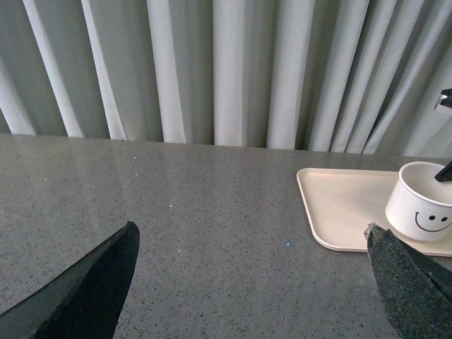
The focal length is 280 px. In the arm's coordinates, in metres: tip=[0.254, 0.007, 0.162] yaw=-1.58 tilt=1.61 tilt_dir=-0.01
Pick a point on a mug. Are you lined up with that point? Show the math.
Mug: pixel (424, 212)
Spot straight below the gripper: below the image
Offset right in the image ≈ 0.266 m
Offset up in the image ≈ 0.229 m
Image right, in the arm's axes = (cos(yaw), sin(yaw)) = (cos(-1.58), sin(-1.58)) = (-0.009, -1.000)
Image up, in the arm's axes = (-sin(yaw), cos(yaw)) = (1.000, -0.009)
Move = offset right * image right + offset up * image up = 0.266 * (-0.009, -1.000) + 0.229 * (1.000, -0.009) = (0.227, -0.268) m
Goal = tip + move = (0.254, 0.007) + (0.227, -0.268) = (0.481, -0.261) m
Distance to move = sqrt(0.227^2 + (-0.268)^2) = 0.351 m
Lined up (within 0.02 m)? 0.351 >= 0.02, so no
